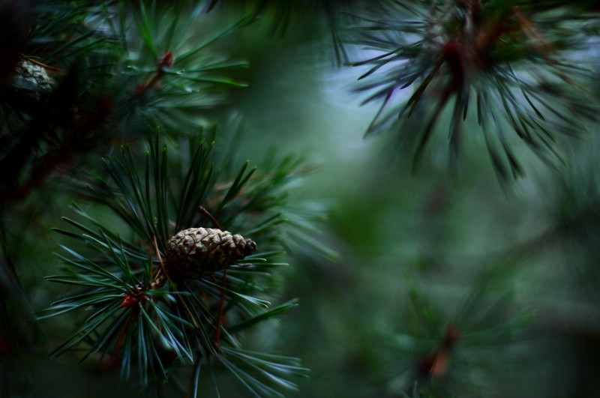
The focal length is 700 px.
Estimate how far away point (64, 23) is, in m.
0.345
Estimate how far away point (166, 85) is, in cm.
37.5
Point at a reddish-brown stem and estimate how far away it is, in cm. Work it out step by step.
Location: (221, 307)
Opposite edges: (217, 345), (226, 269)
Size in the image = √((226 - 217)² + (345 - 269)²) = 77 px
Physical size ≈ 3.8 cm
Distance from the camera = focal length · physical size / size in the image = 700 · 3.8 / 77 = 34.5 cm
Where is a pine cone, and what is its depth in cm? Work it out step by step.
Location: (204, 252)
Opposite edges: (166, 259), (255, 243)
Size in the image = √((255 - 166)² + (259 - 243)²) = 90 px
Physical size ≈ 4.3 cm
Distance from the camera = focal length · physical size / size in the image = 700 · 4.3 / 90 = 33.4 cm
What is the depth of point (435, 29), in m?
0.384
